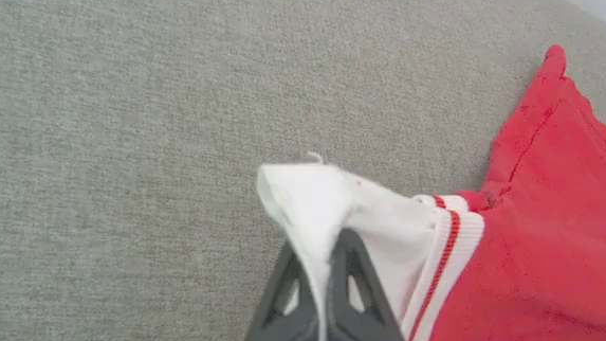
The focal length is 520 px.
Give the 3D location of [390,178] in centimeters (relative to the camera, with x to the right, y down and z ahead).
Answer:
(4.0, 0.4, 23.6)

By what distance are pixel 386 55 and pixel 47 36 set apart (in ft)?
0.53

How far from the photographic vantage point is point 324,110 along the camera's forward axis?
0.770ft

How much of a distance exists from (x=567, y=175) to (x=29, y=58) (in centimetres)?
28.3

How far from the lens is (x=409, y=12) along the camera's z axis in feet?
1.03

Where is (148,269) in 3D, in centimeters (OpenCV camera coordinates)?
(-4.9, 3.2, 17.1)

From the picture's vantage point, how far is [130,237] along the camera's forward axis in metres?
0.17

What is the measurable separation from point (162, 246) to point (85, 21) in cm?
9.0

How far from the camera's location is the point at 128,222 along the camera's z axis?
0.17 meters

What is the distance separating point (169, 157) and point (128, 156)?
0.54 inches

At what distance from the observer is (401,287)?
4.65 inches

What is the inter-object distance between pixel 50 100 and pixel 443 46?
0.22 metres

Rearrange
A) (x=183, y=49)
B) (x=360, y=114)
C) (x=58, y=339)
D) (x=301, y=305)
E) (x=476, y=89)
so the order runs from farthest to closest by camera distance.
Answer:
1. (x=476, y=89)
2. (x=360, y=114)
3. (x=183, y=49)
4. (x=58, y=339)
5. (x=301, y=305)

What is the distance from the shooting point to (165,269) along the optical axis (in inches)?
6.82

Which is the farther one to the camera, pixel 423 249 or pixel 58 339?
pixel 58 339

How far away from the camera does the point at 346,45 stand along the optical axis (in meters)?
0.27

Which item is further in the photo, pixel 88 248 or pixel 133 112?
pixel 133 112

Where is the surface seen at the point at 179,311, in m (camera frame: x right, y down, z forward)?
(-0.039, 0.045, 0.171)

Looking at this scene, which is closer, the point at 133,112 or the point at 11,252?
the point at 11,252

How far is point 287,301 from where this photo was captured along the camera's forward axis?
8.7 centimetres

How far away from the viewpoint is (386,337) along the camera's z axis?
0.243 ft

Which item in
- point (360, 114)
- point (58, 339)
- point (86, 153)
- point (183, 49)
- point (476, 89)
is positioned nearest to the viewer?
point (58, 339)
